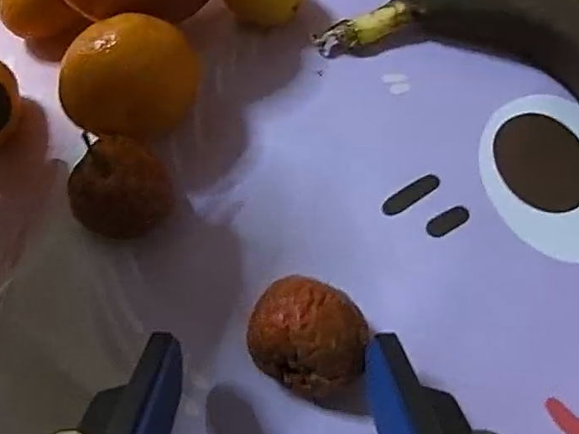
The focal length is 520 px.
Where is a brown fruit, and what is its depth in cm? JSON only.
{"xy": [305, 333], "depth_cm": 11.9}
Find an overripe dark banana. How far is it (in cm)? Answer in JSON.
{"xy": [515, 12], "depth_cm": 16.2}
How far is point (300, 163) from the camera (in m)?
0.166
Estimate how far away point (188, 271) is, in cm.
15.3
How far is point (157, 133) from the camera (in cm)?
16.2
